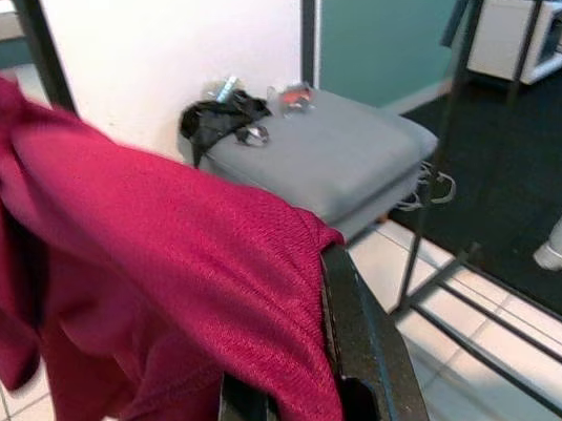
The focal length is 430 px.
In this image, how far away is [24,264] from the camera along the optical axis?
173mm

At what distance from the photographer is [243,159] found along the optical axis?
110.9 centimetres

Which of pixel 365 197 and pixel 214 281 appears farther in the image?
pixel 365 197

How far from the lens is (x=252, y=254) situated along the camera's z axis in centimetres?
7.7

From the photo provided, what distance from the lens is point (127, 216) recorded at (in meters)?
0.087

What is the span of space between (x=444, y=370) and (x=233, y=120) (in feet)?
2.716

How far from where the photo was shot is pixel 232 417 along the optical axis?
0.065 meters

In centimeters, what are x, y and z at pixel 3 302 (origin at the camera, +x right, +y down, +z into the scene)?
(-11.9, 4.0, 18.0)

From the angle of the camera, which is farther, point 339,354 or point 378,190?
point 378,190

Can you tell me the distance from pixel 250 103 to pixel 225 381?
4.010ft

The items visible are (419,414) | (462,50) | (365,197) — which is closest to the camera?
(419,414)

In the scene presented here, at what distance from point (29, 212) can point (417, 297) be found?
0.978m

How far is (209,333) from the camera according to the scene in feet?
0.226

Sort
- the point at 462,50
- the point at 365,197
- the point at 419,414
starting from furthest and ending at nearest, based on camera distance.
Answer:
1. the point at 365,197
2. the point at 462,50
3. the point at 419,414

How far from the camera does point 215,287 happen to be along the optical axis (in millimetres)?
71

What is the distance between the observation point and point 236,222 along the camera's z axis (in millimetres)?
81

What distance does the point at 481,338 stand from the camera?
1068 mm

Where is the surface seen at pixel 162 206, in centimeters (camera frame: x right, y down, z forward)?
(-2.5, -0.1, 8.7)

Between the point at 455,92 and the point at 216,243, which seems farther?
the point at 455,92

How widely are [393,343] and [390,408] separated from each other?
0.040 feet

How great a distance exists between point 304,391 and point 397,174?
3.599 ft

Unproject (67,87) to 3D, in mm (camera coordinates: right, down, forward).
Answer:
(-535, -308, 1032)

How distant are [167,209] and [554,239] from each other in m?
0.560
